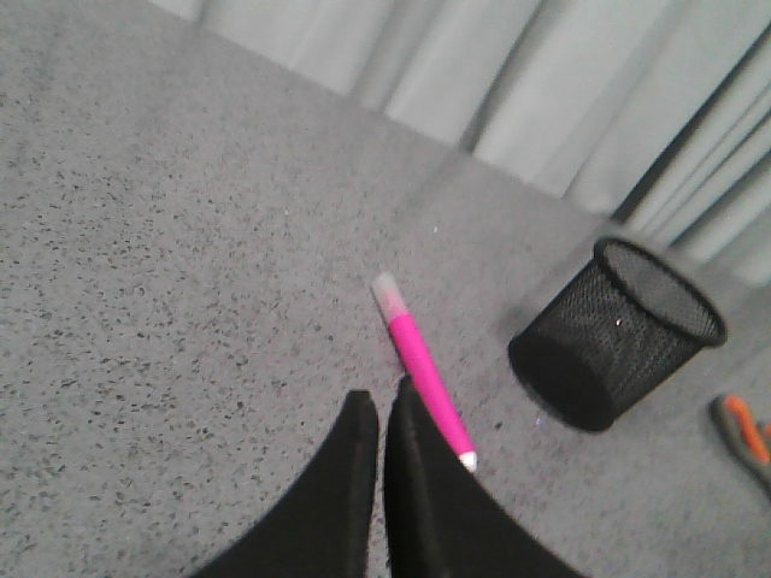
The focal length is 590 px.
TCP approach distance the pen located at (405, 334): 20.3 centimeters
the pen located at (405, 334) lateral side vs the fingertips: right
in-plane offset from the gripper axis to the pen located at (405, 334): right 1.4 centimeters; down 8.3 centimeters
